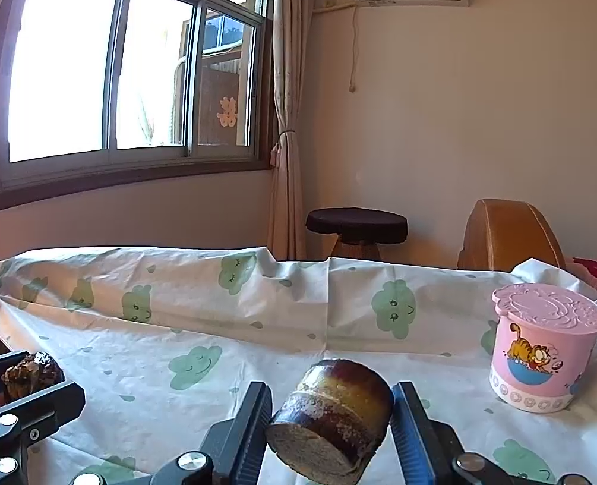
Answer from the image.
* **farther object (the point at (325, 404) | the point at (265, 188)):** point at (265, 188)
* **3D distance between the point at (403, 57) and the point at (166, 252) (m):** 2.332
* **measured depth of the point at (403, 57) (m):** 2.188
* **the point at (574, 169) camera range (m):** 1.790
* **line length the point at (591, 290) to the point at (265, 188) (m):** 2.172
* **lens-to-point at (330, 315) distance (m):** 0.350
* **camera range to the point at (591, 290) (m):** 0.329
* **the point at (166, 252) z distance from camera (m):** 0.436
